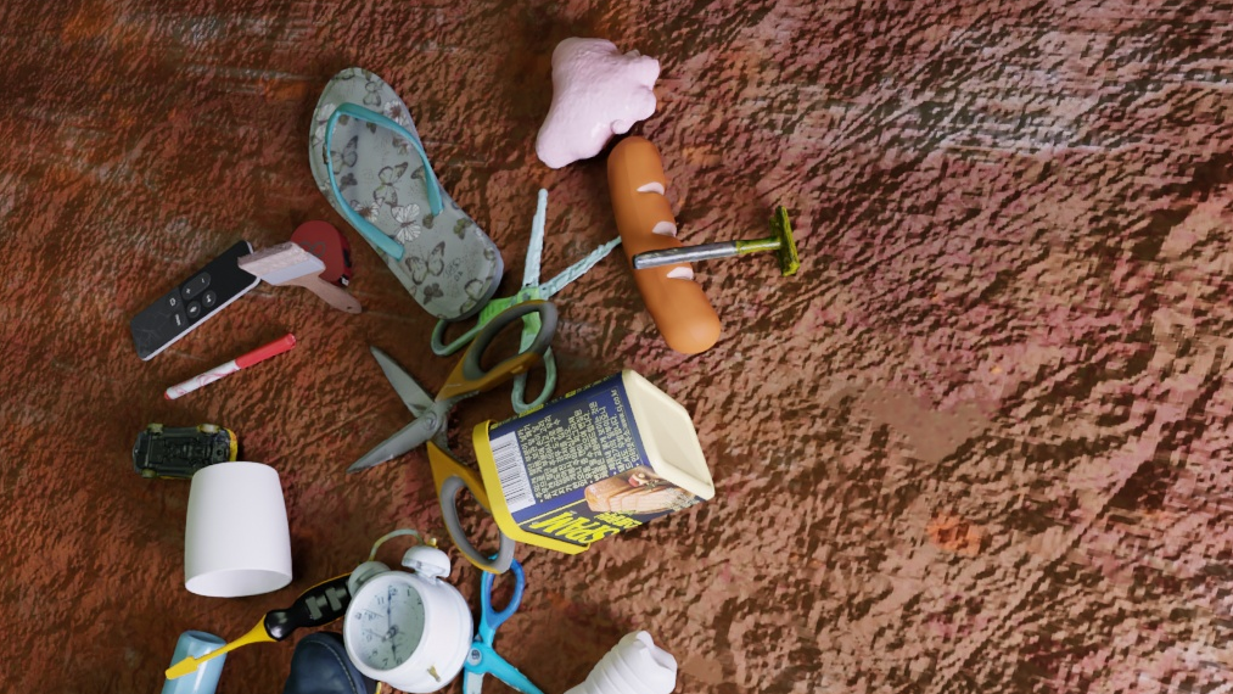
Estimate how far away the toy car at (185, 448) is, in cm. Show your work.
Opposite edges: (131, 452), (238, 452)
True size parallel to the image plane ~ 9.1 cm
Size in pixels = 238 - 131 = 107 px
Focal length ~ 1120 px
Depth = focal length * true size / size in pixels = 1120 * 9.1 / 107 = 95.3 cm
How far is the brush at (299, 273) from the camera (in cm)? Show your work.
Opposite edges: (237, 260), (360, 305)
True size parallel to the image plane ~ 9.8 cm
Size in pixels = sqrt((360 - 237)**2 + (305 - 260)**2) = 131 px
Depth = focal length * true size / size in pixels = 1120 * 9.8 / 131 = 83.8 cm
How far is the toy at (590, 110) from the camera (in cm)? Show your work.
Opposite edges: (572, 37), (571, 163)
True size parallel to the image plane ~ 9.1 cm
Size in pixels = sqrt((572 - 571)**2 + (163 - 37)**2) = 126 px
Depth = focal length * true size / size in pixels = 1120 * 9.1 / 126 = 80.9 cm
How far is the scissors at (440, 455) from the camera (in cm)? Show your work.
Opposite edges: (542, 301), (490, 573)
True size parallel to the image plane ~ 20.1 cm
Size in pixels = sqrt((542 - 490)**2 + (573 - 301)**2) = 277 px
Depth = focal length * true size / size in pixels = 1120 * 20.1 / 277 = 81.3 cm
